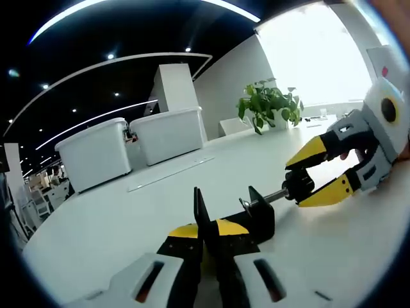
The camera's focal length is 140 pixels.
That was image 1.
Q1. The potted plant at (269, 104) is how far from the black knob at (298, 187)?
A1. approx. 0.688 m

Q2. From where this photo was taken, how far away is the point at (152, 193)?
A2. approx. 0.281 m

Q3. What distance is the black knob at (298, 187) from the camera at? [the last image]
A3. approx. 0.100 m

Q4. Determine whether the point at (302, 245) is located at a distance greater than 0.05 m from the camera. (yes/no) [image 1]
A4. yes

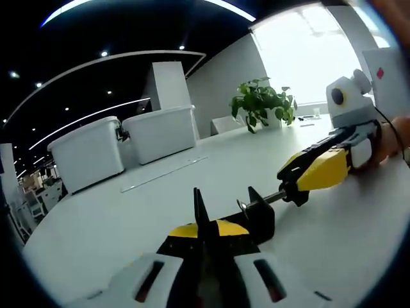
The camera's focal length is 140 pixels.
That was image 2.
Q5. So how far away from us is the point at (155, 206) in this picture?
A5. approx. 0.209 m

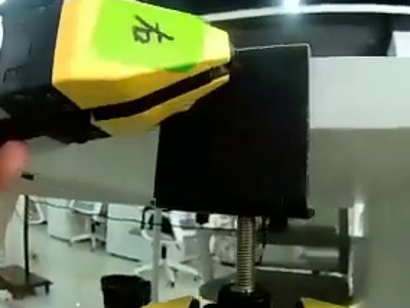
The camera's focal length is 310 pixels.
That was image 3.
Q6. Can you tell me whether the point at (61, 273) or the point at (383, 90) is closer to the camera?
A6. the point at (383, 90)

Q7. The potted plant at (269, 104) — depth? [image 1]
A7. approx. 0.655 m

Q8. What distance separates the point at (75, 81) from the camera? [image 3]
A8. approx. 0.070 m

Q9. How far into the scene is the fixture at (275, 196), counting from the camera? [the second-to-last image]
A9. approx. 0.108 m

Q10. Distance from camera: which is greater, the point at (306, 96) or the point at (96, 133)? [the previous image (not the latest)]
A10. the point at (306, 96)

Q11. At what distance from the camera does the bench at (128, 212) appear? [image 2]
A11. approx. 0.200 m

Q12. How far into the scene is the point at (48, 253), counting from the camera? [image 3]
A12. approx. 2.500 m

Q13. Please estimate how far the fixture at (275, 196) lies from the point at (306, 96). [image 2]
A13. approx. 2.334 m

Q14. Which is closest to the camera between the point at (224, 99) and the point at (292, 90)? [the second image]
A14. the point at (292, 90)

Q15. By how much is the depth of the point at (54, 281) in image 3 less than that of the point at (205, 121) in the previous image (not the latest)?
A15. 2.207 m

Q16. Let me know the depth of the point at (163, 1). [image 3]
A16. approx. 3.178 m

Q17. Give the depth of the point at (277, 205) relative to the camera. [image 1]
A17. approx. 0.137 m

